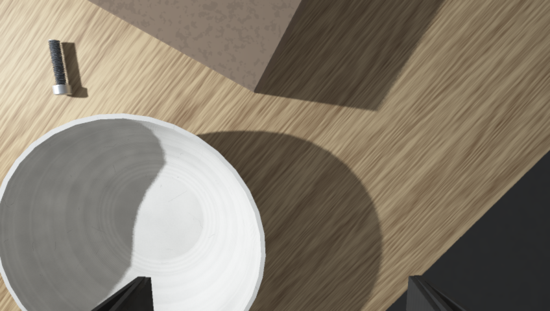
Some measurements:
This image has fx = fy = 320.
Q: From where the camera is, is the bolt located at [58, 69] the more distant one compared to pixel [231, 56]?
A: yes
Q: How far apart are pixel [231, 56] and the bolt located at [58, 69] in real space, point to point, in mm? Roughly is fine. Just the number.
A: 145
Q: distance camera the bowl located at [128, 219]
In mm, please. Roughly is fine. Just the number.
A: 265
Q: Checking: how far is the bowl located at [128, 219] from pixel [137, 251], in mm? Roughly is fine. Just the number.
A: 29
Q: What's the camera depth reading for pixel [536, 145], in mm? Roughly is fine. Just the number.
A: 256
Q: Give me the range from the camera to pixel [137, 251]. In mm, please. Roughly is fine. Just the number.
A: 270
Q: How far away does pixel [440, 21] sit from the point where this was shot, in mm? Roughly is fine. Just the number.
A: 239
